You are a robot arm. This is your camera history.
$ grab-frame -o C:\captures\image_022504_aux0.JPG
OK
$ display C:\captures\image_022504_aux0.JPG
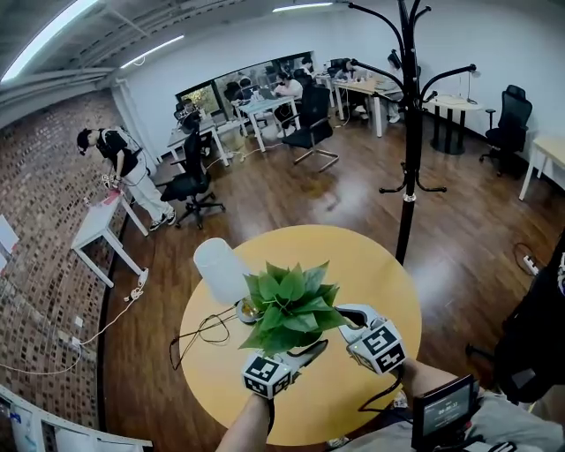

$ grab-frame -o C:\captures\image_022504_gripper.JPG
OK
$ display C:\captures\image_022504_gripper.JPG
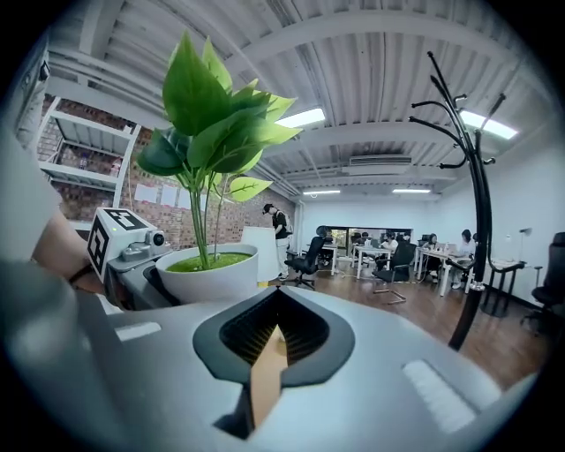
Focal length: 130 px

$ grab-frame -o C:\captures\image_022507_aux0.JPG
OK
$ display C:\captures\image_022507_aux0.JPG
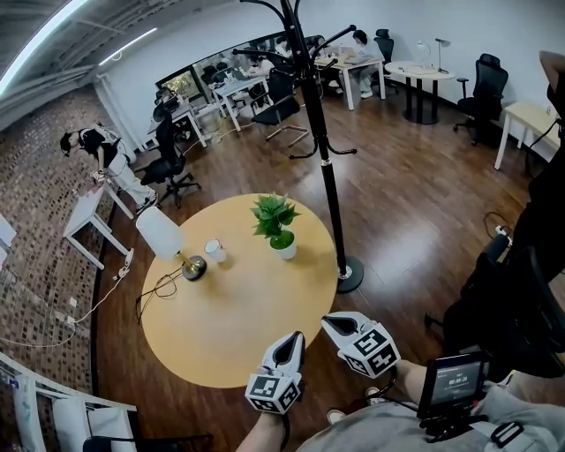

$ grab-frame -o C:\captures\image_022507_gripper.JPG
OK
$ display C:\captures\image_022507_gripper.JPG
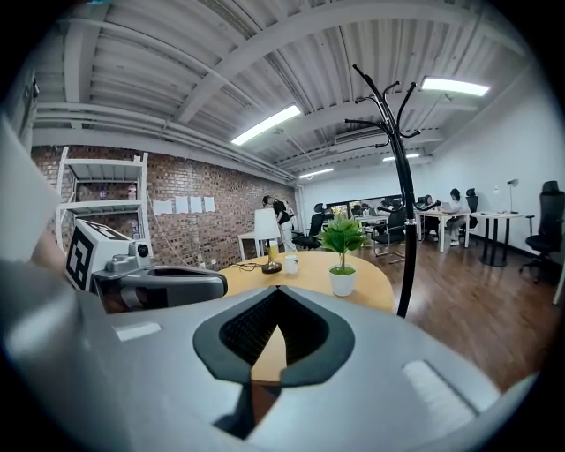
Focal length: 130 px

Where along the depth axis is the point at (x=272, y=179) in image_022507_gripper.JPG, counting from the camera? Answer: 15.5 ft
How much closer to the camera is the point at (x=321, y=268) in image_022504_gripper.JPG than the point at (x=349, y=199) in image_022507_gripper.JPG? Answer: 3.3 ft
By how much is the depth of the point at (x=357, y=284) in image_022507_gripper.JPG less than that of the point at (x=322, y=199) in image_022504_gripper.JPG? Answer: 15.6 ft
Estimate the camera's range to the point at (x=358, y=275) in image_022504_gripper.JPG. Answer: 9.4 ft
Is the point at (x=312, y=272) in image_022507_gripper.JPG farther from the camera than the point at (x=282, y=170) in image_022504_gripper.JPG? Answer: No
